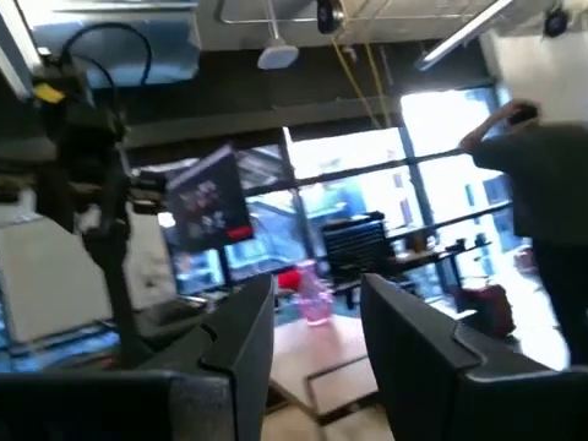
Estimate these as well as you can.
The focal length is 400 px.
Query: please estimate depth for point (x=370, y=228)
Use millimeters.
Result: Point (x=370, y=228) sits 2688 millimeters from the camera.
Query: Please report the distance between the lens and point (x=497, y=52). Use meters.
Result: From the lens, point (x=497, y=52) is about 4.270 meters away.
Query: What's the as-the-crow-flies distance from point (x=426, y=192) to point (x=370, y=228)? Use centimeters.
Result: The distance from point (x=426, y=192) to point (x=370, y=228) is 180.8 centimeters.
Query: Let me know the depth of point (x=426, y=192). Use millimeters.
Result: The z-distance from the camera to point (x=426, y=192) is 4227 millimeters.
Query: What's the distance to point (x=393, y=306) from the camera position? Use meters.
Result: The range from the camera to point (x=393, y=306) is 0.085 meters.
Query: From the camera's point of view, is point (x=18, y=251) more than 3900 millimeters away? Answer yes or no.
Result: no
